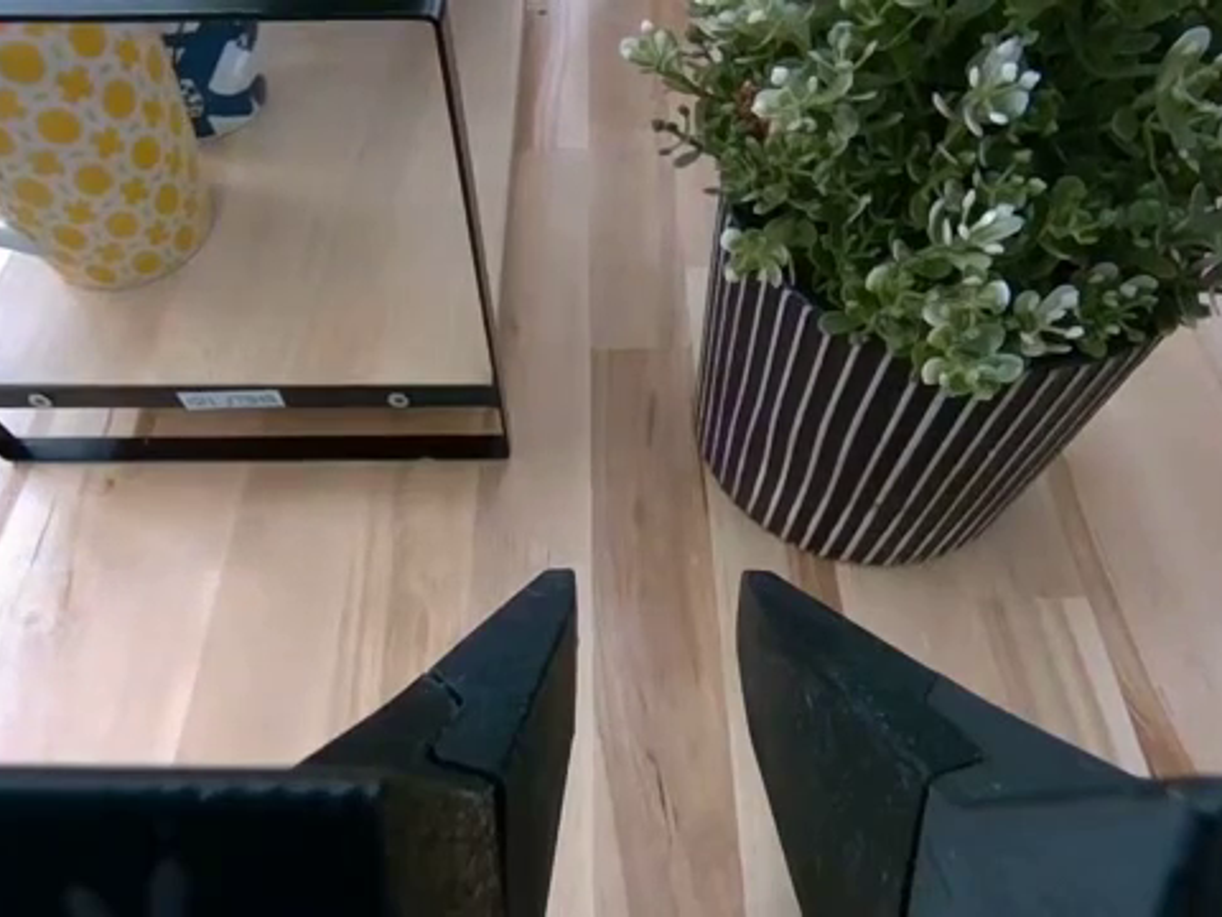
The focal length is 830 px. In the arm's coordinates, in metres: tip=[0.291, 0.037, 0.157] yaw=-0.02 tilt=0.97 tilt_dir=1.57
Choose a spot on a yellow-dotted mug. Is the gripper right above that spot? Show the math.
Yellow-dotted mug: at (42, 103)
Spot straight below the gripper: (649, 858)
Error right in the picture ≈ -0.184 m
Error up in the picture ≈ 0.194 m
Picture right, in the arm's axes = (cos(yaw), sin(yaw)) = (cos(-0.02), sin(-0.02)) = (1.000, -0.020)
Picture up, in the arm's axes = (-sin(yaw), cos(yaw)) = (0.020, 1.000)
Move = error right * picture right + error up * picture up = -0.184 * (1.000, -0.020) + 0.194 * (0.020, 1.000) = (-0.180, 0.198) m
Target = tip + move = (0.291, 0.037) + (-0.180, 0.198) = (0.111, 0.235) m
Length of the move = sqrt((-0.180)^2 + 0.198^2) = 0.268 m
Lined up (within 0.02 m)? 0.268 >= 0.02, so no
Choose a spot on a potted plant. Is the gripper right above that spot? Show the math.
Potted plant: at (1022, 169)
Spot straight below the gripper: (649, 858)
Error right in the picture ≈ 0.076 m
Error up in the picture ≈ 0.096 m
Picture right, in the arm's axes = (cos(yaw), sin(yaw)) = (cos(-0.02), sin(-0.02)) = (1.000, -0.020)
Picture up, in the arm's axes = (-sin(yaw), cos(yaw)) = (0.020, 1.000)
Move = error right * picture right + error up * picture up = 0.076 * (1.000, -0.020) + 0.096 * (0.020, 1.000) = (0.078, 0.094) m
Target = tip + move = (0.291, 0.037) + (0.078, 0.094) = (0.369, 0.131) m
Length of the move = sqrt(0.078^2 + 0.094^2) = 0.122 m
Lined up (within 0.02 m)? 0.122 >= 0.02, so no
